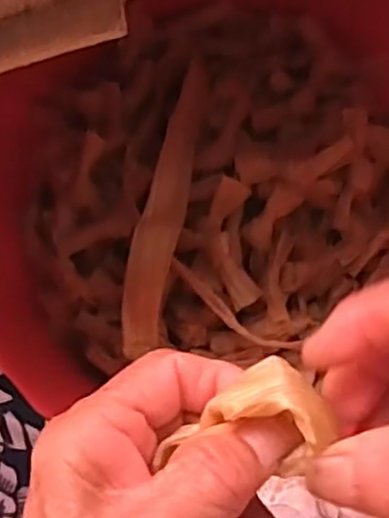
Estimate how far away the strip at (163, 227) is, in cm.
43.3
